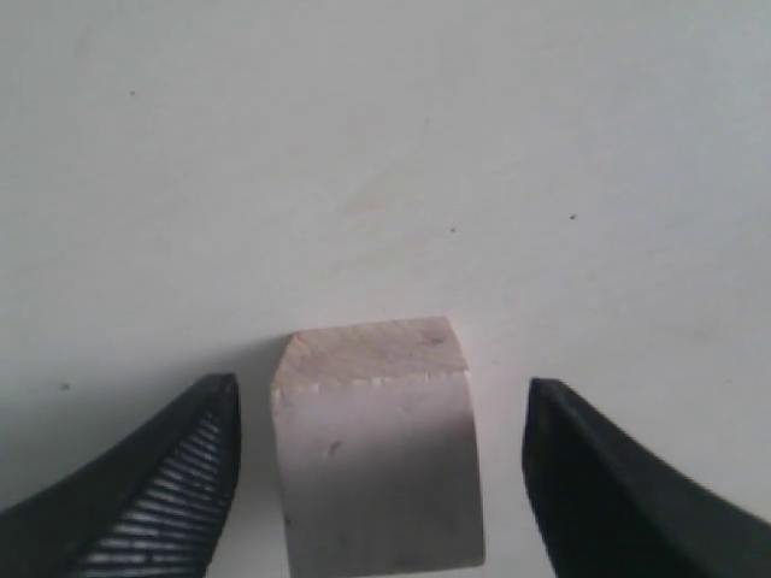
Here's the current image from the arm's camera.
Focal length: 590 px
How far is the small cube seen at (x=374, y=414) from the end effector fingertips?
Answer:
It's 0.4 inches.
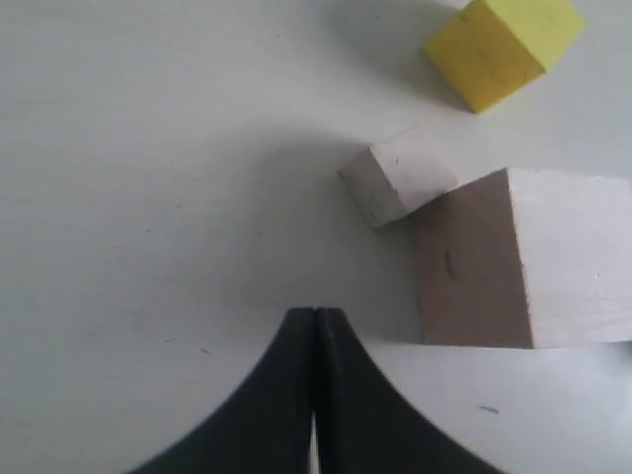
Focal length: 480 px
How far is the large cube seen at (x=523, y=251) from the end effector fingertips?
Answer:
It's 5.0 inches.
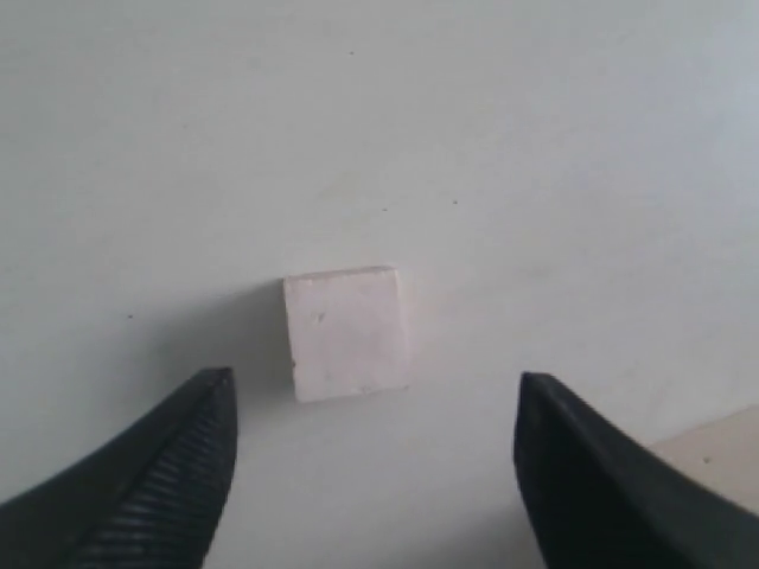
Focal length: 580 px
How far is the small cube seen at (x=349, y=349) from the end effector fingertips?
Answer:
It's 2.9 inches.
